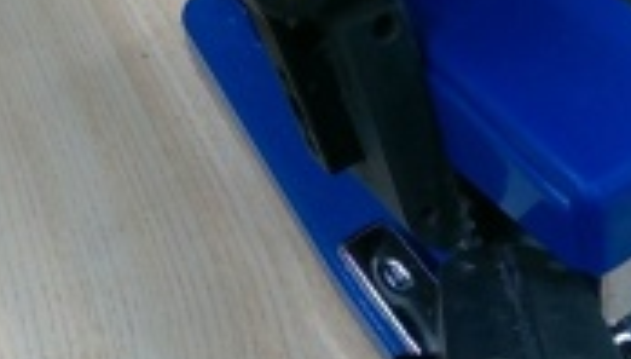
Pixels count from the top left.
Estimate the camera's range to the blue stapler at pixel (553, 81). (Unit: inches) Roughly is fine. Tell me briefly.
Answer:
3 inches.
Is it more than 12 inches from the camera to point (23, 157)? True or false?
Answer:
false
What's the spatial distance between point (618, 135) and point (23, 157) (inches)? Roughly is fine. Answer in a sentence.
Answer:
They're about 6 inches apart.
Judging from the image, how far is point (349, 291) from the blue stapler at pixel (553, 81) (inches)? Roughly is fine. Tell me briefly.
Answer:
2 inches
What's the distance to point (629, 132) from the camera position (inches)? Roughly is fine. Tell me briefly.
Answer:
Roughly 3 inches from the viewpoint.
Of point (349, 291) and point (618, 135), which one is farther from the camera? Answer in a sentence.
Answer:
Point (349, 291) is further away.
